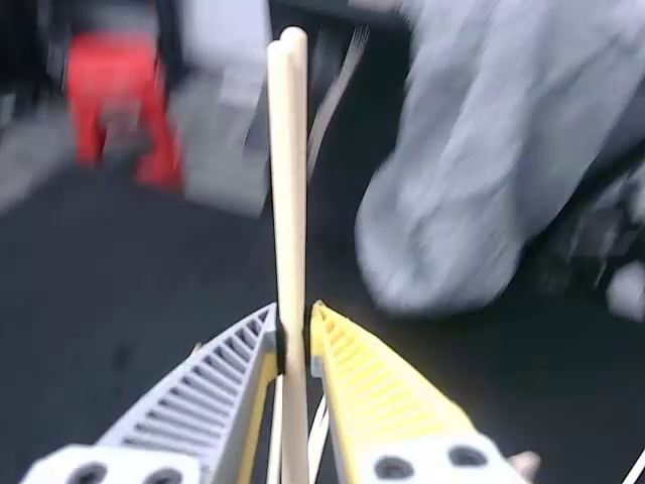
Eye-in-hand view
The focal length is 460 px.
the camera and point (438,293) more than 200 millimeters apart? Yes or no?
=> yes
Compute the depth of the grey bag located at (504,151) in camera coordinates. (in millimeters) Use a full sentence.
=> From the viewpoint of this photo, the grey bag located at (504,151) is 331 millimeters away.
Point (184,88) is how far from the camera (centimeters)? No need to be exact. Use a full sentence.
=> Seen from the camera, point (184,88) lies at a depth of 186 centimeters.
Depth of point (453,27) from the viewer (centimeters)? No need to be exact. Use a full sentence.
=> Relative to the camera, point (453,27) sits at a depth of 34 centimeters.
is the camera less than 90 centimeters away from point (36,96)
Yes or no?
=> no
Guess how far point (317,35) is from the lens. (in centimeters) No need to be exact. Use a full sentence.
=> From the viewpoint of this photo, point (317,35) is 42 centimeters away.
